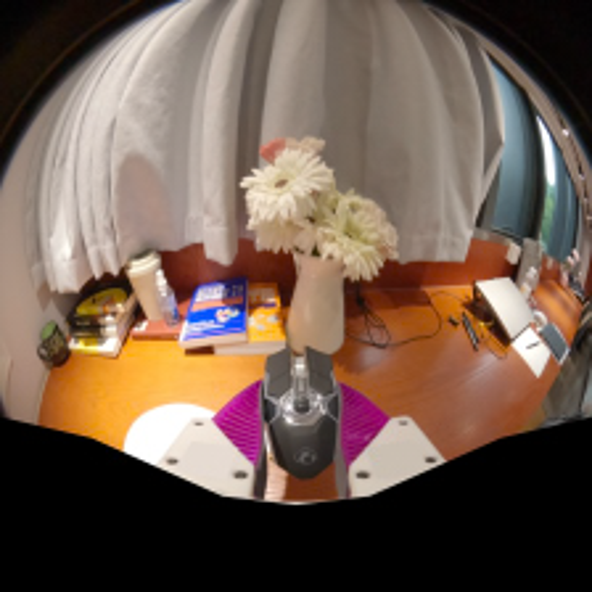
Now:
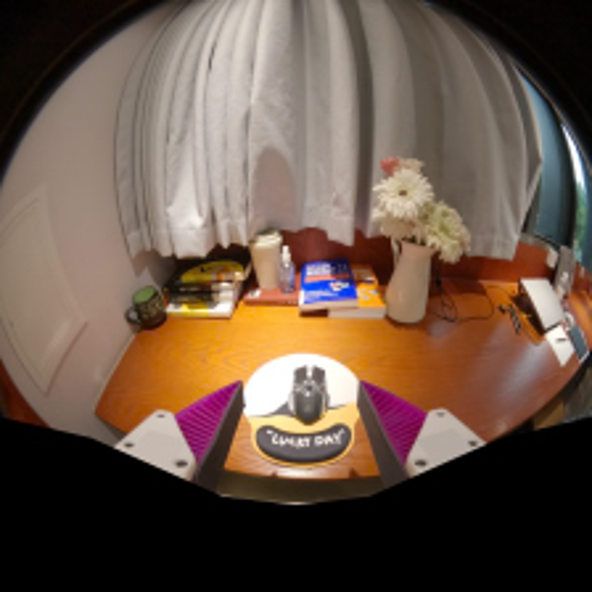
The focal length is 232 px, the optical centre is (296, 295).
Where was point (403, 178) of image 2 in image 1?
[283, 163]
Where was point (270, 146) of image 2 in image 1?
[134, 152]
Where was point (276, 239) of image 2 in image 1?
[150, 262]
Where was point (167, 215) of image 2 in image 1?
[49, 246]
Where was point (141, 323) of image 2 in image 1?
[51, 360]
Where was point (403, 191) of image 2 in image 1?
[281, 181]
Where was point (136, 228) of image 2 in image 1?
[38, 260]
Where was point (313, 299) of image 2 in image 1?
[194, 334]
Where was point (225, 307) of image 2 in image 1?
[112, 344]
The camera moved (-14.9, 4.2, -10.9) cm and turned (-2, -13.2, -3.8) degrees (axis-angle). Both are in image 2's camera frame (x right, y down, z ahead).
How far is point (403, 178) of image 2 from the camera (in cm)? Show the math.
In image 1: (283, 163)
Lens distortion: too large to triangulate
Depth by eye ≈ 37.3 cm
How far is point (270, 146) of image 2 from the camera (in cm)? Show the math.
In image 1: (134, 152)
Lens distortion: too large to triangulate
Depth by eye ≈ 42.7 cm
